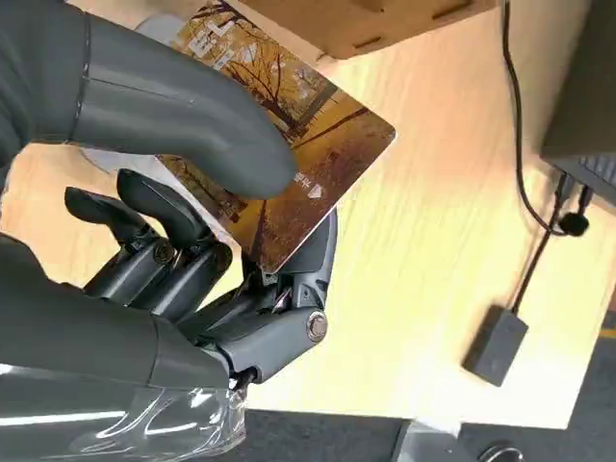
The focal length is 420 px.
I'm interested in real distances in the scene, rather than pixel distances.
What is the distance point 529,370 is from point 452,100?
0.311 metres

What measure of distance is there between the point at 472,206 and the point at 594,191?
0.522 ft

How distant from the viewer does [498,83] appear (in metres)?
0.370

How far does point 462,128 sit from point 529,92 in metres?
0.090

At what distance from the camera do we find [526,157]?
0.405 meters

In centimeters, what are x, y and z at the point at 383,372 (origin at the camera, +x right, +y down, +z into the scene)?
(6.3, 12.0, 35.3)

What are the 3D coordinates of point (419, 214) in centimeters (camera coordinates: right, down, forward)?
(9.0, -1.4, 34.6)

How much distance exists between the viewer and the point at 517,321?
413 mm

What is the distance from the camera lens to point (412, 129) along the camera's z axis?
32.8 centimetres

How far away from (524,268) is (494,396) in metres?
0.136

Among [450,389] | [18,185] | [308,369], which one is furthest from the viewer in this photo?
[450,389]

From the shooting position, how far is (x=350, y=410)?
1.114 feet

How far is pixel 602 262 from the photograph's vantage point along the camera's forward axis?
1.661 feet

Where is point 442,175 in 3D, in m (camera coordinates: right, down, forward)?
(0.111, -0.046, 0.353)

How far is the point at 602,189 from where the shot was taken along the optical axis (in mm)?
445

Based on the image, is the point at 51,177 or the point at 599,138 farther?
the point at 599,138

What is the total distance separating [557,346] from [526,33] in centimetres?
34.0

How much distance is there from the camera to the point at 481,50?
353mm

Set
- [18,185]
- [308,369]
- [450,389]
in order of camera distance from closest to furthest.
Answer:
[18,185], [308,369], [450,389]

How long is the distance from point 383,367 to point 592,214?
0.315m

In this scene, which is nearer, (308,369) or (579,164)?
(308,369)

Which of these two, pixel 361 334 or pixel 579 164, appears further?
pixel 579 164

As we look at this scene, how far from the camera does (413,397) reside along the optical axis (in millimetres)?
378
